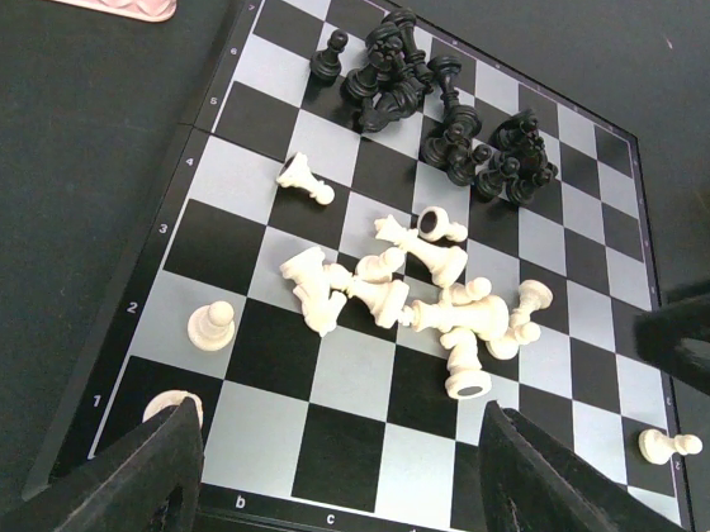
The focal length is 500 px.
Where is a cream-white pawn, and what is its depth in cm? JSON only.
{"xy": [296, 174], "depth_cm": 20.1}
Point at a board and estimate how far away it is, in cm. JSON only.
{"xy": [341, 450], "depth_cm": 17.6}
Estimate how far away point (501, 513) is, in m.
0.082
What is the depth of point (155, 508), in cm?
7.3
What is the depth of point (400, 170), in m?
0.238
